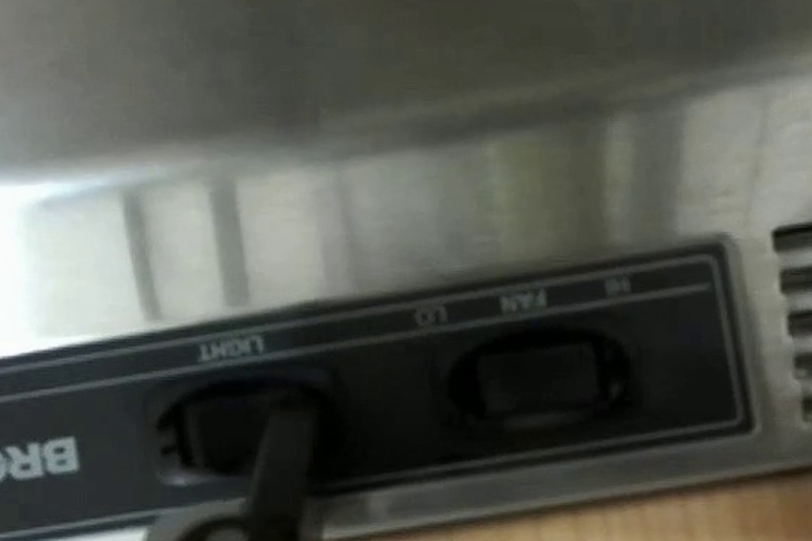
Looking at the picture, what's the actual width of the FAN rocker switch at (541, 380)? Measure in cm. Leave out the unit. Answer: 1.5
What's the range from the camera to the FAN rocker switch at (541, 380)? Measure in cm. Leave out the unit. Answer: 15.8
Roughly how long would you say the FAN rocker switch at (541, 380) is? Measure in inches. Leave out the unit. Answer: 1.1
